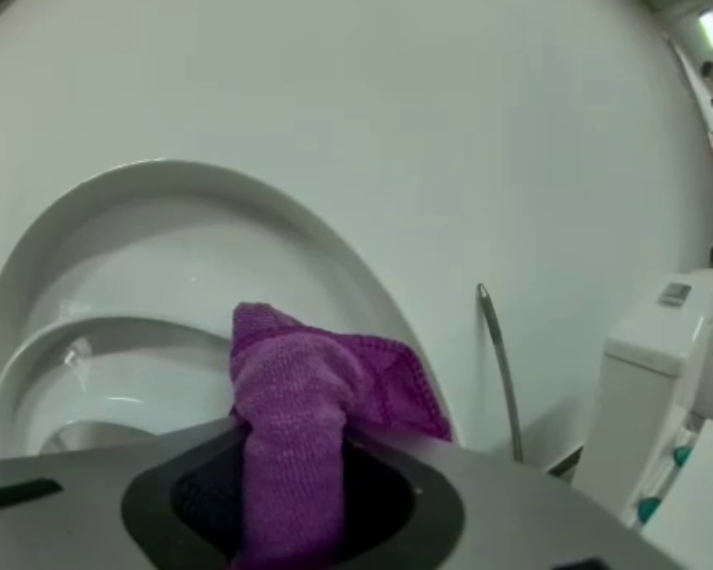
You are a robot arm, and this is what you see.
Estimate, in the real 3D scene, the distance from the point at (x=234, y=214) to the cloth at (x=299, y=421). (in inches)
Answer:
roughly 5.3 in
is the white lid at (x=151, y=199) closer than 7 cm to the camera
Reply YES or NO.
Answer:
NO
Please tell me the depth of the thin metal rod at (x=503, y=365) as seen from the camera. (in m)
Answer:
roughly 0.503 m
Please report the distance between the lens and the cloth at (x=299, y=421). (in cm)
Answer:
roughly 7.4 cm
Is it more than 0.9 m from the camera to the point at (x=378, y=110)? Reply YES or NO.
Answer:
NO
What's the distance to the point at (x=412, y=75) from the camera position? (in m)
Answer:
roughly 0.432 m
